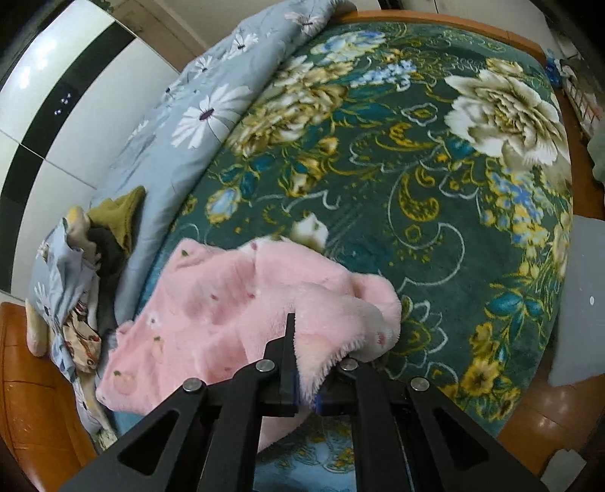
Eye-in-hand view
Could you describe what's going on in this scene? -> A black gripper is holding the edge of a soft pink cloth over a bed. The bed is covered with a dark green floral blanket, and a grey-blue fabric with white daisies lies along one side. A pile of crumpled fabric sits near the bed's edge, beside a white wall with a black stripe.
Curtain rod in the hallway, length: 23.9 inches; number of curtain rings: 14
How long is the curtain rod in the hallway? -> 23.9 inches
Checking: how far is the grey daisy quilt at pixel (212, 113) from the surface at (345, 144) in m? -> 0.312 m.
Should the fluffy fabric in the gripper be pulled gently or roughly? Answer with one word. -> Gently
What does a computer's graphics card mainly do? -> It produces the images that are shown on the screen.
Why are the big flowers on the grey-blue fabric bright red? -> They aren't red; the big flowers on that fabric are white daisies.
